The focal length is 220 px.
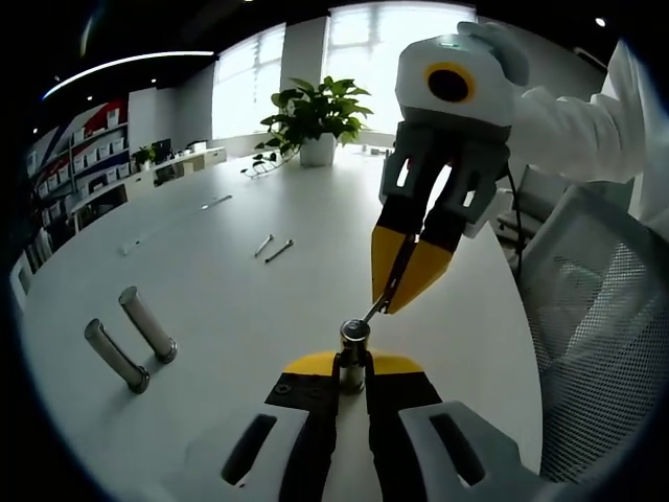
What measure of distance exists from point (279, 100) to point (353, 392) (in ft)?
2.86

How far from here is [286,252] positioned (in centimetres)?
26.5

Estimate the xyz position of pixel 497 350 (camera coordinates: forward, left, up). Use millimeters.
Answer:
(149, -130, -83)

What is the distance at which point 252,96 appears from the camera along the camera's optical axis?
252.9 centimetres

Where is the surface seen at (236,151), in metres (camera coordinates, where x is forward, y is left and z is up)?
(3.082, 1.870, 1.757)

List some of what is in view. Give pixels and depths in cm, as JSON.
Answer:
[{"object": "upright metal pin", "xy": [352, 340], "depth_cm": 9.5}, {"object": "thin cotter pin", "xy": [378, 303], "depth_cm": 12.5}]

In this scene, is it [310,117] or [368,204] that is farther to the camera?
[310,117]

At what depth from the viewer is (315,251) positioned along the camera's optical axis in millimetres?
270

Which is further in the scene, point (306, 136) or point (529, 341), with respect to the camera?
point (306, 136)

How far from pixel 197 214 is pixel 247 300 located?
29.9 cm

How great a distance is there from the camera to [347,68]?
190.3 cm

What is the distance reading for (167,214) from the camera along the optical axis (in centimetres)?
37.4

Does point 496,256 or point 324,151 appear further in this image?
point 324,151

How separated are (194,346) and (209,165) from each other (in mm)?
3260

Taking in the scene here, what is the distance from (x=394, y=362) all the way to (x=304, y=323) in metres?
0.10

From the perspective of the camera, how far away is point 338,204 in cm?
41.7

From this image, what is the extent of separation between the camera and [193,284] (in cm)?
20.1

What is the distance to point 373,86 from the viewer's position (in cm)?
193.5
